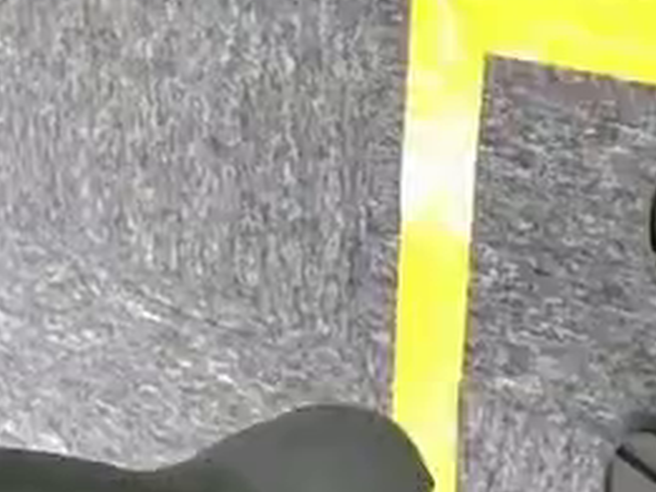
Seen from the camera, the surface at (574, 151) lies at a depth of 790 millimeters.
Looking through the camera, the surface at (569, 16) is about 761 millimeters away.
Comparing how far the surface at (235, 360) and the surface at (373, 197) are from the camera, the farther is the surface at (235, 360).
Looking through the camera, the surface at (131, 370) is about 1239 millimeters away.
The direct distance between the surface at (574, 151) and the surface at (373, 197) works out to 207 millimeters.
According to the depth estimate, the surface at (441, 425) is 964 millimeters from the camera.
